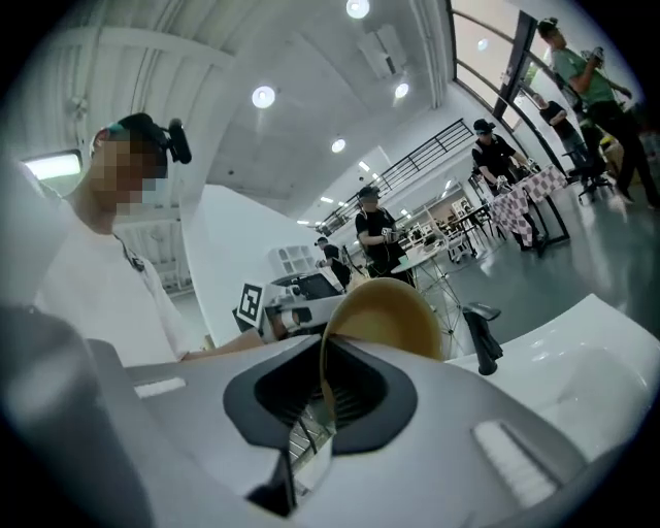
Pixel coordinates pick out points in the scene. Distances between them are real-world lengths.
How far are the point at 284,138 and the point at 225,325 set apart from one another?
222.13 inches

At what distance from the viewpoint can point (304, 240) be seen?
3958mm

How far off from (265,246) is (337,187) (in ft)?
19.349

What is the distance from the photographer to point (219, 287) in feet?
4.346

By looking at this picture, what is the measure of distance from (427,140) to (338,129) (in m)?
3.215

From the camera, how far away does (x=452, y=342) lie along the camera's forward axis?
950 millimetres

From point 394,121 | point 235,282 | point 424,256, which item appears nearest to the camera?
point 424,256

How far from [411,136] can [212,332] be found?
7.437 meters

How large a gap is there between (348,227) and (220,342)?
5.846 meters

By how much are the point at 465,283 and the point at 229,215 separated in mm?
3973

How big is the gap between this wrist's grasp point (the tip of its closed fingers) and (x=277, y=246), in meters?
3.022

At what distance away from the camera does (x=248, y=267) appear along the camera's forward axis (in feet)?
8.026

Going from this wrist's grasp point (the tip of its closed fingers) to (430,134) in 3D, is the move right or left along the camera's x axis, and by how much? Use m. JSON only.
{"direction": "right", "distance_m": 3.672}

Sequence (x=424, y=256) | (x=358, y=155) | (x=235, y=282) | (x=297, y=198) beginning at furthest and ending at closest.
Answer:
(x=297, y=198) → (x=358, y=155) → (x=235, y=282) → (x=424, y=256)

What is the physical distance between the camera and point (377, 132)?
499.7cm

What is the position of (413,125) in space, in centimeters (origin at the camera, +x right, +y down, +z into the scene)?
(319.8, -495.8, 428.8)

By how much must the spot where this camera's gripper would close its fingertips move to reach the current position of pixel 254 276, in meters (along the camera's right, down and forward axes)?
(-1.204, 0.253, 2.344)

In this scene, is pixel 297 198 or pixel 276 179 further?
pixel 297 198

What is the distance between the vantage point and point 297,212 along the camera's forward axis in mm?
8294

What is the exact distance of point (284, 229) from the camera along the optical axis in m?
3.596

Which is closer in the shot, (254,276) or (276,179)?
(254,276)

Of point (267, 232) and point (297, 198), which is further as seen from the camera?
point (297, 198)

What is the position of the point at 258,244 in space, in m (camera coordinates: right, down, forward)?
(-1.312, -0.261, 2.835)

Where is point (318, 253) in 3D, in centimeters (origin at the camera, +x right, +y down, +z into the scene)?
(-22.0, -13.5, 386.1)

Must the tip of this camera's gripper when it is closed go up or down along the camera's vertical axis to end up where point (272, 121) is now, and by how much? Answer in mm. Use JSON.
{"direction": "up", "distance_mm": 4193}

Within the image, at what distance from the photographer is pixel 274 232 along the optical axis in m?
3.322

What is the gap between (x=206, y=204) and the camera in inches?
91.83
